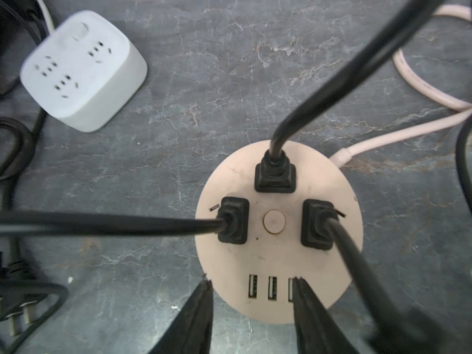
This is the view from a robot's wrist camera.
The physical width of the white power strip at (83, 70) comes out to 9.6 cm.
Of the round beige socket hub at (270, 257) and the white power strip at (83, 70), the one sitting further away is the white power strip.
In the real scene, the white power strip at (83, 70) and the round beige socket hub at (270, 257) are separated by 22.5 cm, point to point.
